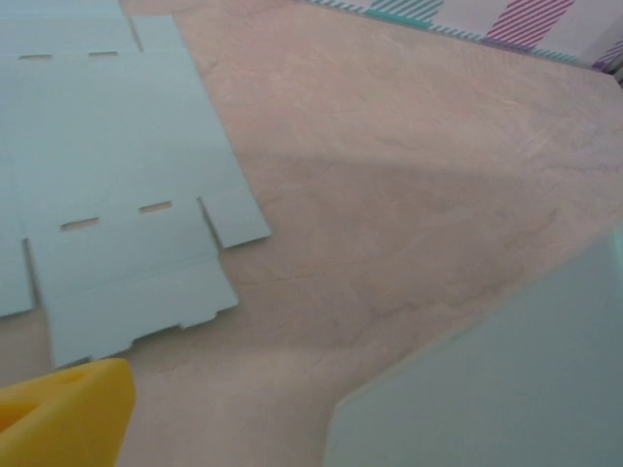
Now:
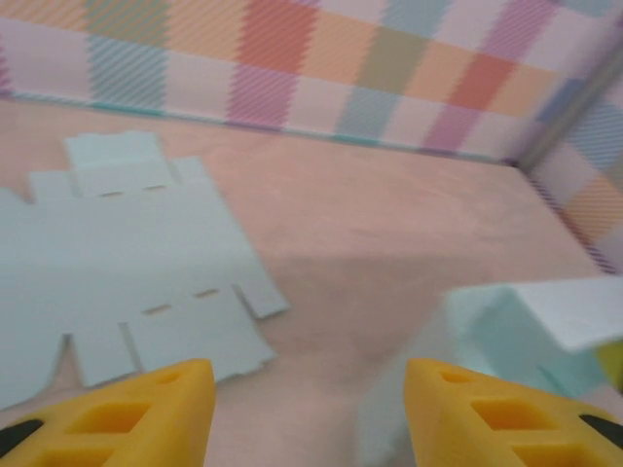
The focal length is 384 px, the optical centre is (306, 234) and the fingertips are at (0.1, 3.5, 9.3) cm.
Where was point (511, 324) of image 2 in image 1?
out of view
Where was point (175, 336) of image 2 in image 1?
[100, 263]
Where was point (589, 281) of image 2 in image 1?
out of view
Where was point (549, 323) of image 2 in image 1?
out of view
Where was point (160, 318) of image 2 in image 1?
[82, 237]
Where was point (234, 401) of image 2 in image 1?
[170, 362]
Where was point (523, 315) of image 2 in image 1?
out of view
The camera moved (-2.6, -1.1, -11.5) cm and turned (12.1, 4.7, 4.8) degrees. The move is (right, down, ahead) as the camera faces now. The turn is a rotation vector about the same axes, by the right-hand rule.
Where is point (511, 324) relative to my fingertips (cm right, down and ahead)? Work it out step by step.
Match in image 1: out of view, so can't triangulate
Estimated depth ≈ 19.4 cm
Right of the camera ≈ 10.5 cm
Down from the camera ≈ 4.6 cm
From the fingertips = (right, down, depth) − fingertips = (10.5, 4.6, 19.4) − (0.1, 3.5, 9.3) = (10.4, 1.1, 10.1) cm
Is that point where the fingertips would close? no
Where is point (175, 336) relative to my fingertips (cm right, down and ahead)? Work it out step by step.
Match in image 1: (100, 263)
Lens distortion: small
With the camera's turn undone = (100, 263) rotated by (-12.1, -4.7, -4.8) degrees = (54, 371)
Parallax in x = 54 − 175 = -121 px
Pixels from centre = 54 − 306 = -252 px
Depth = (focal length × move right − pixels from centre × move ahead) / parallax = (384 × (-2.6) − (-252) × (-11.5)) / (-121) = (-998.4 − 2898) / (-121) = -3896.4 / (-121) = 32.2 cm
Right of the camera = (x − centre x) × depth / focal length = (175 − 306) × 32.2 / 384 = -11.0 cm
Down from the camera = (y − centre y) × depth / focal length = (336 − 234) × 32.2 / 384 = 8.6 cm
From the fingertips = (right, down, depth) − fingertips = (-11.0, 8.6, 32.2) − (0.1, 3.5, 9.3) = (-11.1, 5.1, 22.9) cm
Is that point where the fingertips would close? no
